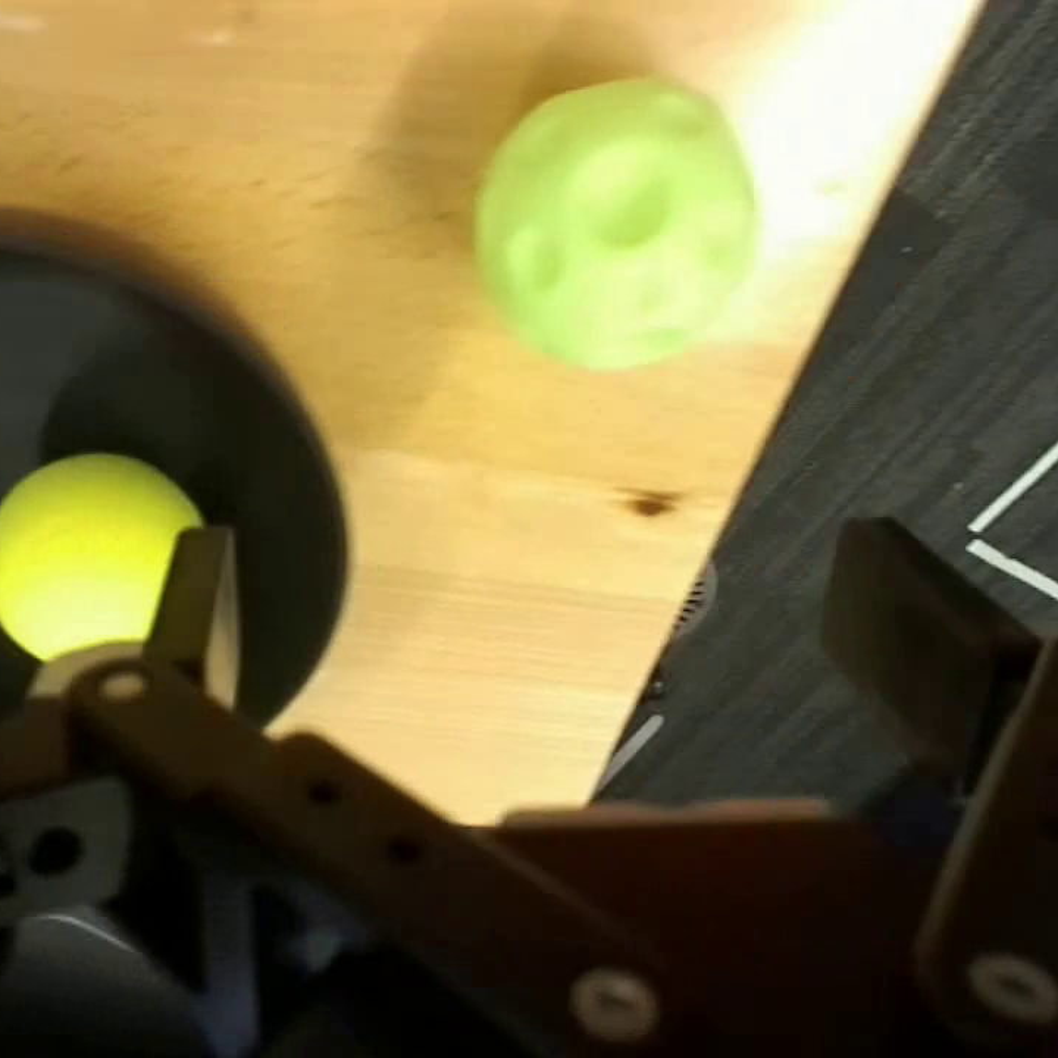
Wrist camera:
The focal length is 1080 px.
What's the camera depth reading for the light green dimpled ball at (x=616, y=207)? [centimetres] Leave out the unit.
24.4
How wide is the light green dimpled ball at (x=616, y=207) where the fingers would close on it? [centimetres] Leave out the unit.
6.4
